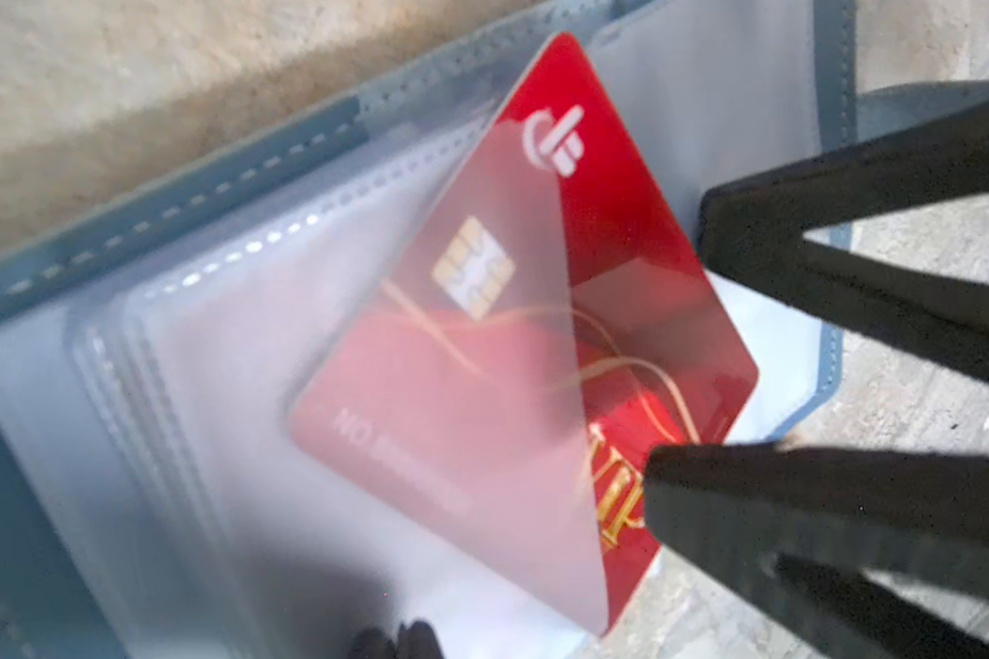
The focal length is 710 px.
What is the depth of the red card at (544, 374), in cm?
9.4
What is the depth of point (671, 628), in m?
0.16
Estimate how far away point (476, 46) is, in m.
0.09
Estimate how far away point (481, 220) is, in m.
0.09
